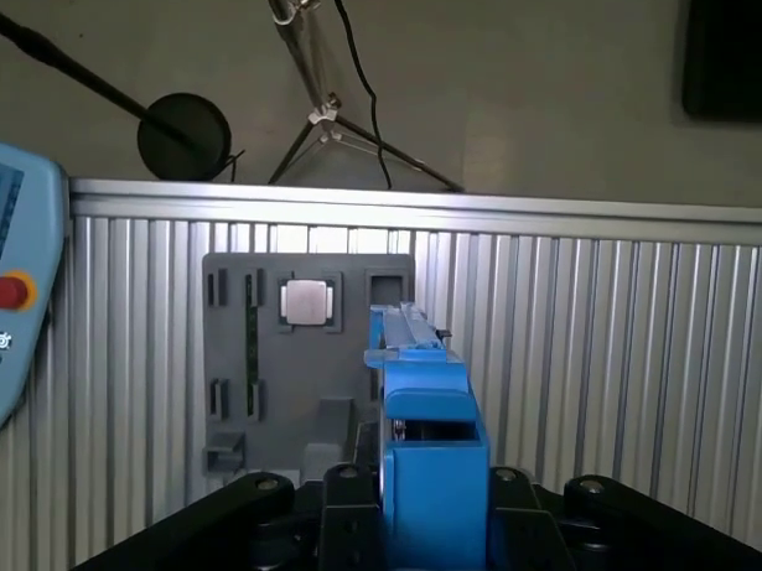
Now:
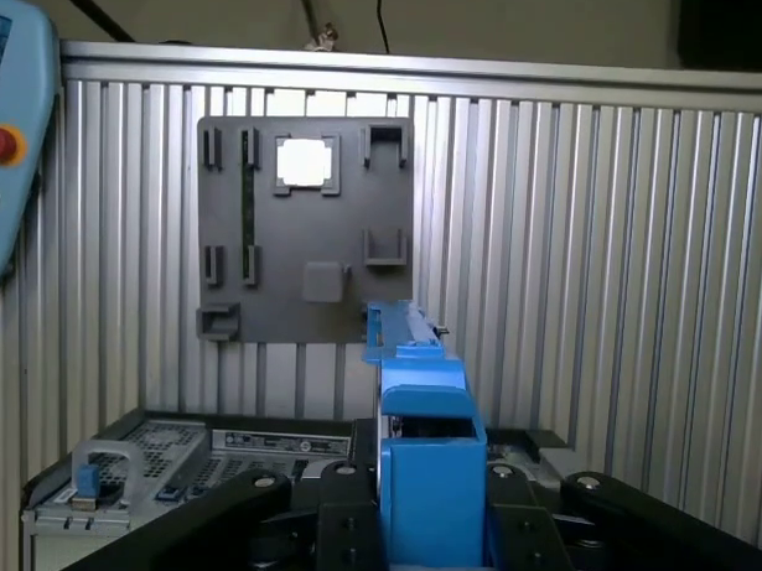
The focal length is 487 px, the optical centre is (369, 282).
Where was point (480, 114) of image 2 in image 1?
[479, 249]
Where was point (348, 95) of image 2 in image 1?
[350, 230]
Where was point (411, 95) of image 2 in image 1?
[412, 231]
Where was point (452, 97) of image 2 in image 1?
[453, 232]
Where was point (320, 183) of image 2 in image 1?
[322, 322]
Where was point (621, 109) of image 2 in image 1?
[620, 243]
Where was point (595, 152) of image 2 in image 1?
[594, 285]
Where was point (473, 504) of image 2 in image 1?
on the gripper
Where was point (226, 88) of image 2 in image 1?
[230, 224]
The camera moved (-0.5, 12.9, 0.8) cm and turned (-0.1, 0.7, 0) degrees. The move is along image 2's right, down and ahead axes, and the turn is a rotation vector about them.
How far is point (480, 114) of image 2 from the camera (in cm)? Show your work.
Match in image 1: (479, 249)
Lens distortion: small
With the camera's turn undone = (479, 249) rotated by (0.1, -0.7, 0) degrees = (473, 248)
Shift in y = 248 - 114 = 134 px
Pixels from centre = 248 - 282 = -34 px
Depth = (focal length * move down - pixels from centre * move ahead) / shift = (487 * 12.9 - (-34) * 0.8) / 134 = (6282.3 - (-27.2)) / 134 = 6309.5 / 134 = 47.1 cm
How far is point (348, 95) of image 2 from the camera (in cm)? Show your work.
Match in image 1: (350, 230)
Lens distortion: small
With the camera's turn undone = (350, 230) rotated by (0.1, -0.7, 0) degrees = (344, 229)
Shift in y = 229 - 95 = 134 px
Pixels from centre = 229 - 282 = -53 px
Depth = (focal length * move down - pixels from centre * move ahead) / shift = (487 * 12.9 - (-53) * 0.8) / 134 = (6282.3 - (-42.4)) / 134 = 6324.7 / 134 = 47.2 cm
